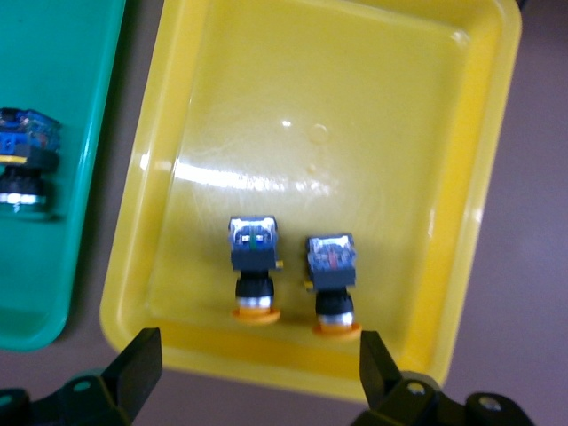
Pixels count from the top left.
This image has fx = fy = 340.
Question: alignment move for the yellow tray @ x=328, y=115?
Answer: right 1.8 inches; up 5.0 inches

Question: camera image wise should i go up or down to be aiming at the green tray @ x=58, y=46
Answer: up

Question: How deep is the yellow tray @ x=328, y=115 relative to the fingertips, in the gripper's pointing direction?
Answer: about 5.2 inches

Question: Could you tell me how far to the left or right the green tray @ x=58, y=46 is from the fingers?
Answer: left 6.6 inches

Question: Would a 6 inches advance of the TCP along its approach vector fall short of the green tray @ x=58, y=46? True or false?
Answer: false

